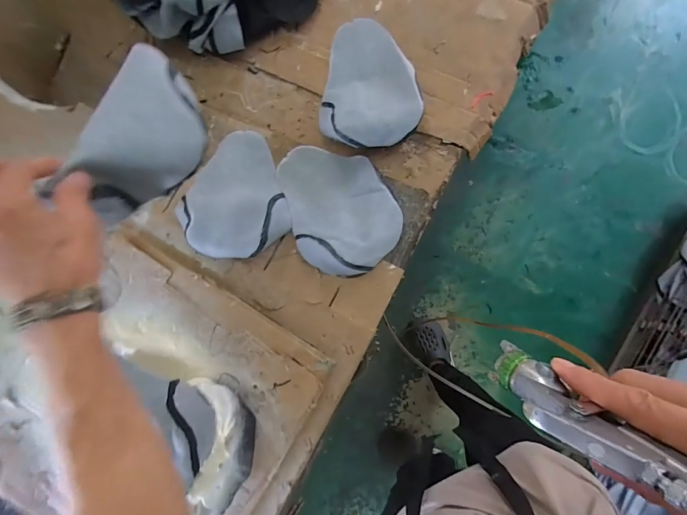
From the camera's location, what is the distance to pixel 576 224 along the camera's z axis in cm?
130.9

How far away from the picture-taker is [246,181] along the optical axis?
69.7cm

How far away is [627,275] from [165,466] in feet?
4.978

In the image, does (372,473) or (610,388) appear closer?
(610,388)

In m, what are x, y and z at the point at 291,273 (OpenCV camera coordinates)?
(-0.098, 0.030, 0.646)

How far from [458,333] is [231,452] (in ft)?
3.188

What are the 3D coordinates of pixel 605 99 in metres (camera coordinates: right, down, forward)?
(1.047, -0.629, 1.369)

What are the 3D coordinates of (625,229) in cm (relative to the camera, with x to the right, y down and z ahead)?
(105.0, -10.5, 127.6)

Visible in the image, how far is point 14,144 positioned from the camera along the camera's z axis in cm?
67.3

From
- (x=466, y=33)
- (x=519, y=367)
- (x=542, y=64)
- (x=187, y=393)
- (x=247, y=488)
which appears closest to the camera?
(x=519, y=367)

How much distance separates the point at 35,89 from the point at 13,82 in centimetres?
4.8

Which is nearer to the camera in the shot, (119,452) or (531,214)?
(119,452)

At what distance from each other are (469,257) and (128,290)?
1131mm

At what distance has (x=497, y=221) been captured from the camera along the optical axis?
1.324 m

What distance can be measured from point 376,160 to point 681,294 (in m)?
1.068

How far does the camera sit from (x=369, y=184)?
25.85 inches

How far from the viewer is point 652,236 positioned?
1234 mm

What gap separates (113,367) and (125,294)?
45.4 centimetres

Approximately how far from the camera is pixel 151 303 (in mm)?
651

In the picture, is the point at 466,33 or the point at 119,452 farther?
the point at 466,33

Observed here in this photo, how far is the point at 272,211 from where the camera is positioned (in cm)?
62.3

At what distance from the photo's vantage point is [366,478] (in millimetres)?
1319

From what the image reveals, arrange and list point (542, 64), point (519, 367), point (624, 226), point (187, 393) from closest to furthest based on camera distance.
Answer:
point (519, 367)
point (187, 393)
point (624, 226)
point (542, 64)
